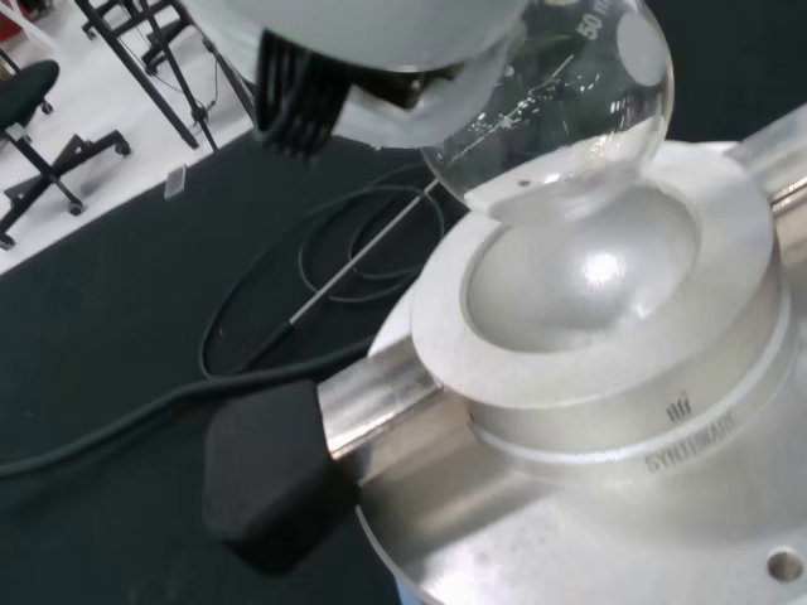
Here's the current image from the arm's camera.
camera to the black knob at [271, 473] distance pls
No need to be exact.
17 cm, roughly.
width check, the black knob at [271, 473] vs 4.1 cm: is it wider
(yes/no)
No
